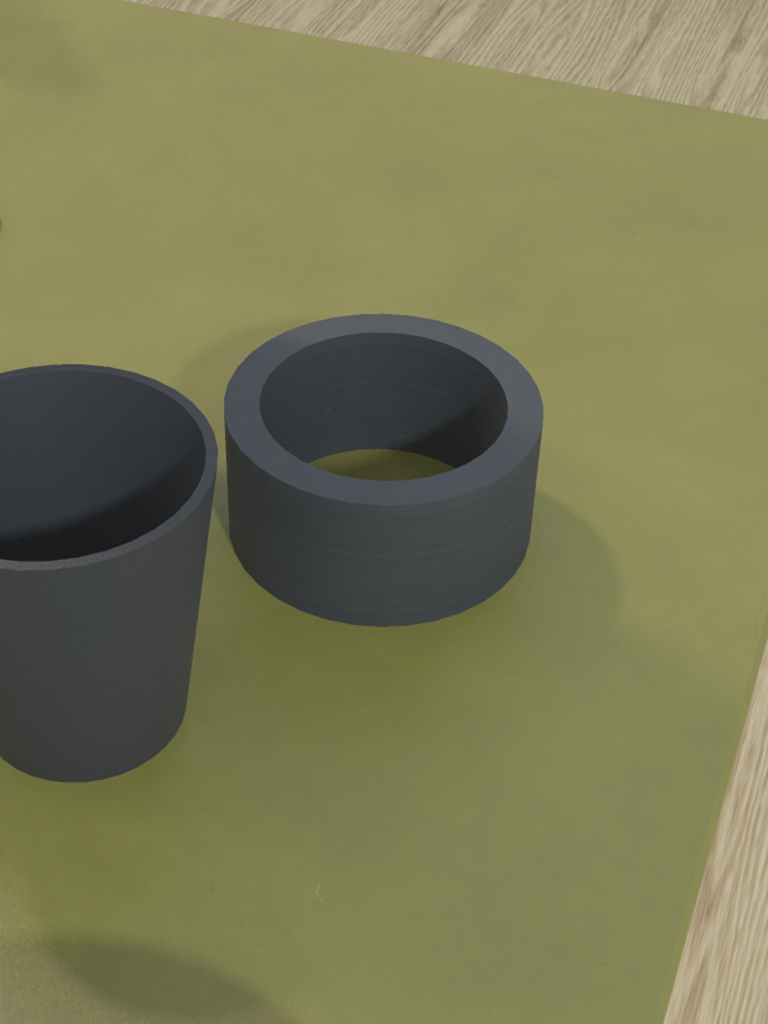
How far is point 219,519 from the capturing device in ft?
1.733

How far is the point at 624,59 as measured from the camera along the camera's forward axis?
2709mm

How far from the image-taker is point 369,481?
469 mm

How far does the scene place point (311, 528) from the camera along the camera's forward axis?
1.552 ft

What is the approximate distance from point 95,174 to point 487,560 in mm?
303

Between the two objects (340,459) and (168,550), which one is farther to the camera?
(340,459)

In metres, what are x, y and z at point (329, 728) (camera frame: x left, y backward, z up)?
(0.015, -0.461, -0.061)

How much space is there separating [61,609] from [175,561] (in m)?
0.030

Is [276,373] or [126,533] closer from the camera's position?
[126,533]

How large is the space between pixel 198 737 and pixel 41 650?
0.237 ft

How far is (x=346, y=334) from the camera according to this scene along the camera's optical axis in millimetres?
526

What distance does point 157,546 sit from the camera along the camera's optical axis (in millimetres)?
388

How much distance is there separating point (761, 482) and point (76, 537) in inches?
9.14

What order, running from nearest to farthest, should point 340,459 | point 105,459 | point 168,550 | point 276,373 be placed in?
point 168,550
point 105,459
point 276,373
point 340,459

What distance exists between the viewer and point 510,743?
18.04 inches

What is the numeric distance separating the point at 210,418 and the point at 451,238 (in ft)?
0.501

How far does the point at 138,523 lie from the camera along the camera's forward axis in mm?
457

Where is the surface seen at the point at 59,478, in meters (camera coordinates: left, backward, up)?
(0.090, -0.453, 0.009)

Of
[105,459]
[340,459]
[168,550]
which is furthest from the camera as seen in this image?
[340,459]

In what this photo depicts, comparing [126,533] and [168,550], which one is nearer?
[168,550]

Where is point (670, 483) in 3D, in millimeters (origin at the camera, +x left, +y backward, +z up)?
(-96, -549, 10)

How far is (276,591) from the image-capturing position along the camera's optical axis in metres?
0.499

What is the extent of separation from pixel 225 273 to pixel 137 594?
271 mm
